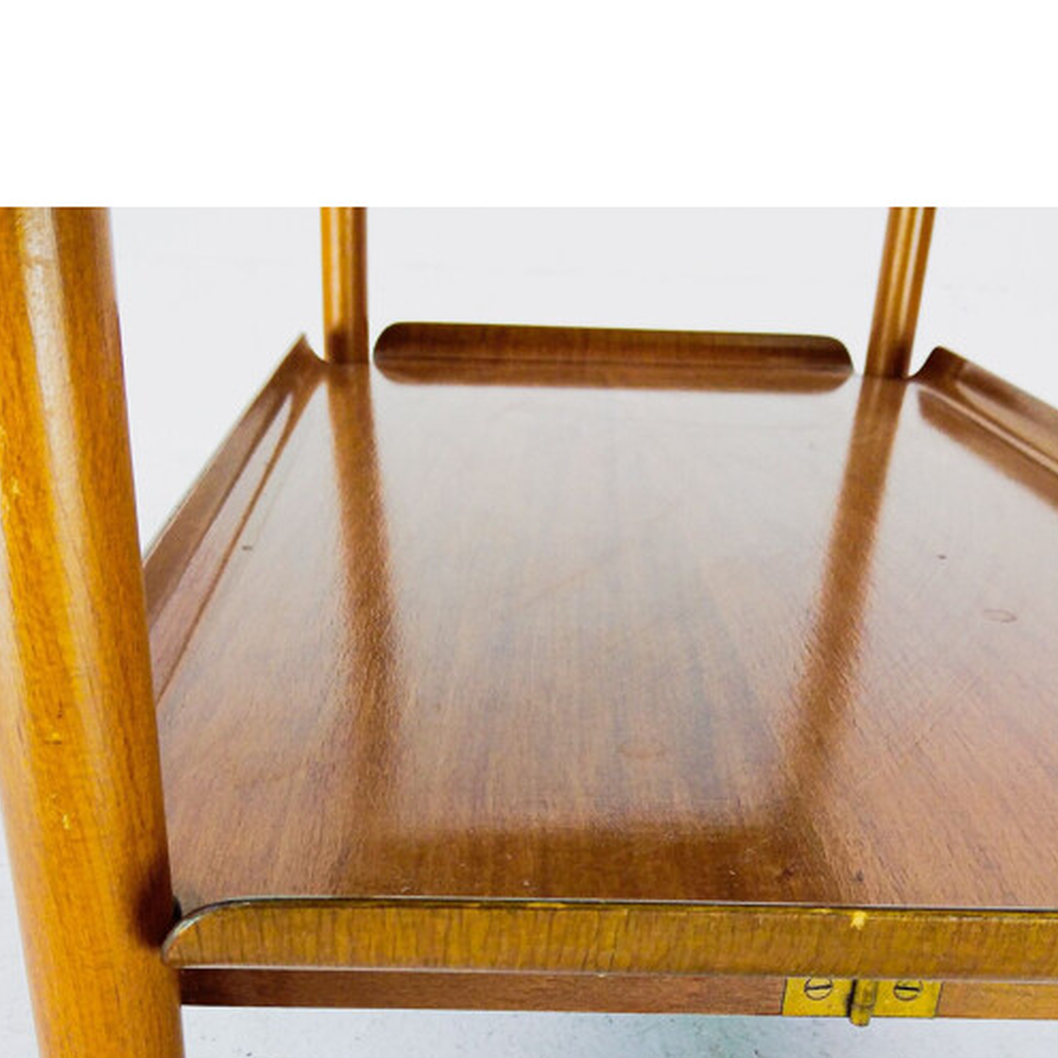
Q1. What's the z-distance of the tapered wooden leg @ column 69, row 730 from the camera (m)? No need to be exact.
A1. Approximately 0.53 metres

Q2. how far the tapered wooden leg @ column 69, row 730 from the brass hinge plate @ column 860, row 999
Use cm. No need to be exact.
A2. Approximately 22 centimetres

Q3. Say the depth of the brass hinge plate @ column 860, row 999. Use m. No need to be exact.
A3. Approximately 0.61 metres

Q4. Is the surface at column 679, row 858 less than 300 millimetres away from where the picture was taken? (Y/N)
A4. N

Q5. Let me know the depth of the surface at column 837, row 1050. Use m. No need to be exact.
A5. Approximately 0.91 metres

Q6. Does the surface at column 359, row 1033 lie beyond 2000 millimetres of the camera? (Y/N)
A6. N

